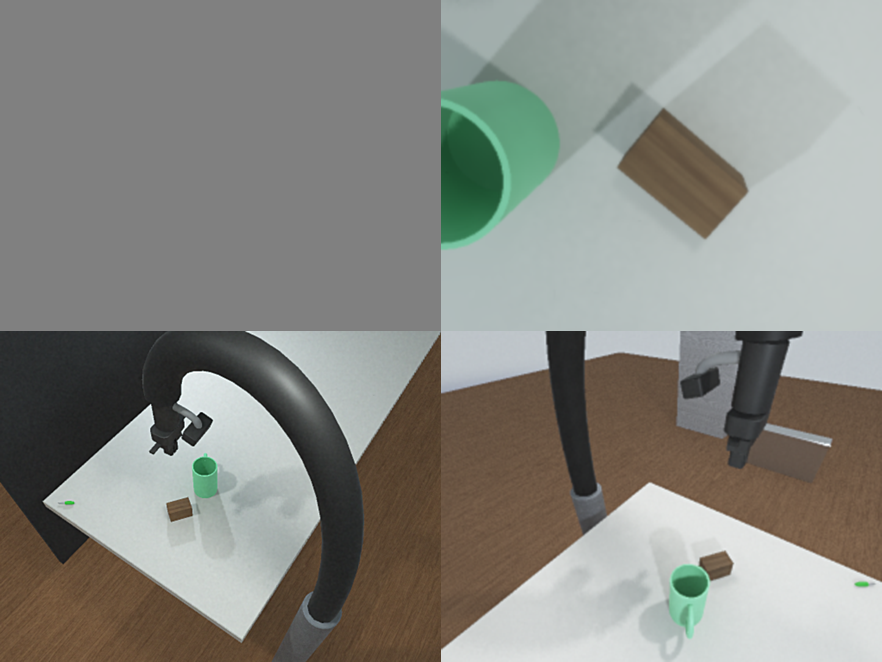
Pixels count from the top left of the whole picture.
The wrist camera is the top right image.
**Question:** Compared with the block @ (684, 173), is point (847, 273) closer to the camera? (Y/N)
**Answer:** N

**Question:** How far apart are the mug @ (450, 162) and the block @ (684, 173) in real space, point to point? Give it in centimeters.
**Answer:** 13.6

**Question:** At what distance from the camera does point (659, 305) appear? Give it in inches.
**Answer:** 15.2

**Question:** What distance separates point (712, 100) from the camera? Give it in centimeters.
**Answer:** 36.0

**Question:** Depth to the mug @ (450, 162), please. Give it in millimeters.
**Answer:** 365

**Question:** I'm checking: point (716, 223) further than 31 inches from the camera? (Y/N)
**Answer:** N

